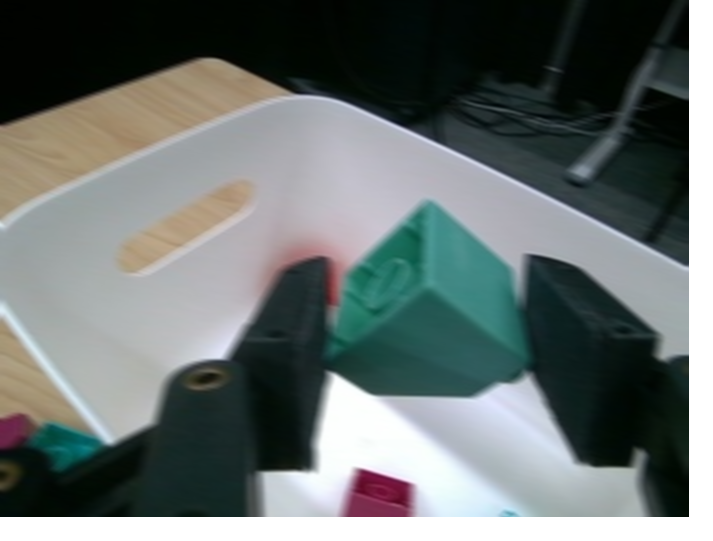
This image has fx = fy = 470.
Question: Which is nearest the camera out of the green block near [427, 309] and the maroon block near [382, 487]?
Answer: green block

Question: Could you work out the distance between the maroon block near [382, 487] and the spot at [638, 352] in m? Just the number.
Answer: 0.207

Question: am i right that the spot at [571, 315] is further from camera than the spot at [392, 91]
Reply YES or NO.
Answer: NO.

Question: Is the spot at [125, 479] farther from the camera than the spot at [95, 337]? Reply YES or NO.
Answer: NO.

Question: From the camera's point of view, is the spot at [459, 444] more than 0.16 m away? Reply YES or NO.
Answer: YES.

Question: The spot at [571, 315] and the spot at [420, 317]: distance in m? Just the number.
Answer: 0.025

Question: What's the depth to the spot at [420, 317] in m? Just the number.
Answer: 0.083

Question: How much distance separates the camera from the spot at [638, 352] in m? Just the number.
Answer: 0.065

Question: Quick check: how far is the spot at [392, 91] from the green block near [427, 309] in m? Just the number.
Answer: 1.663

